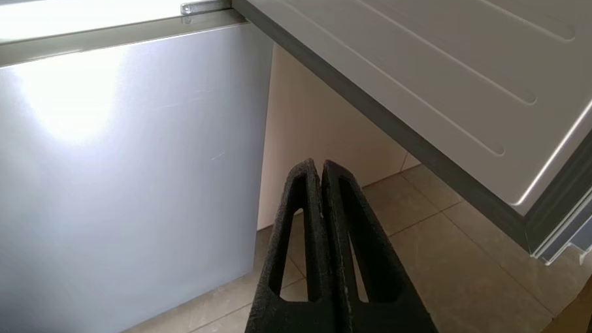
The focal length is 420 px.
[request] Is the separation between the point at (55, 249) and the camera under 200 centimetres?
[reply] Yep.
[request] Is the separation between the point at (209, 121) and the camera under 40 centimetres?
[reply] Nope.
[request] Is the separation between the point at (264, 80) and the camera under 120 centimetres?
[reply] Yep.
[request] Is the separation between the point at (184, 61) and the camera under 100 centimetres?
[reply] Yep.
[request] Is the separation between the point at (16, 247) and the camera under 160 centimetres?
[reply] Yep.
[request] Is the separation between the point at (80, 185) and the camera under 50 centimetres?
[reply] Nope.
